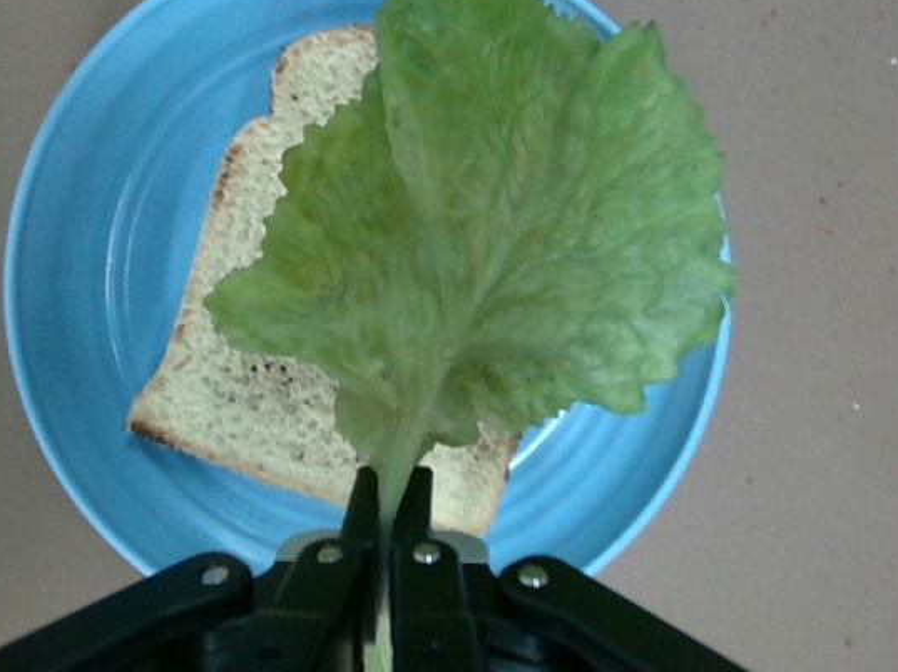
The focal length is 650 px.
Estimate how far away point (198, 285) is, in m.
0.179
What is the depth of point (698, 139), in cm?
13.3
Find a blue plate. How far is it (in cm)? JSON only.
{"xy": [86, 288], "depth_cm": 18.4}
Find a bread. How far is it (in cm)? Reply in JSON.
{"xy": [258, 408], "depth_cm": 18.2}
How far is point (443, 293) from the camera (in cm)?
12.7
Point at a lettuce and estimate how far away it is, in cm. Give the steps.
Location: (487, 238)
Opposite edges: (318, 365), (668, 68)
Size in pixels = sqrt((668 - 318)^2 + (365 - 68)^2) = 459 px
Real size ≈ 9.4 cm
Depth = focal length * real size / size in pixels = 650 * 9.4 / 459 = 13.3 cm
